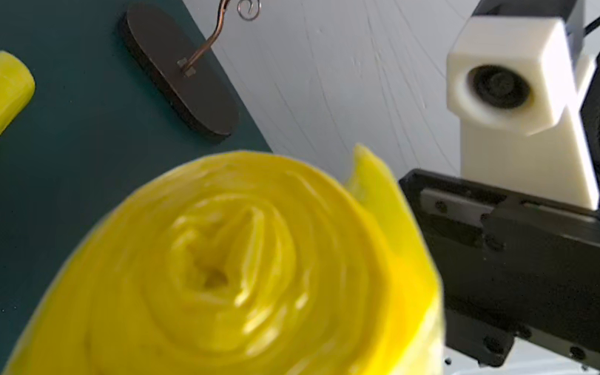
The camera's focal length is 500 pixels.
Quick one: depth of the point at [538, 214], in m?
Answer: 0.196 m
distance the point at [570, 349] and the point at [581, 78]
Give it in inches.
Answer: 3.9 in
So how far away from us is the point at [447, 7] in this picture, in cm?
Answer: 68.7 cm
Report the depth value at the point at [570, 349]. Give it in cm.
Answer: 20.9 cm
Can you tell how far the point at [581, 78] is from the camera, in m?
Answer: 0.179 m
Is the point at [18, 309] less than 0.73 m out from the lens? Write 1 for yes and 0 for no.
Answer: 1
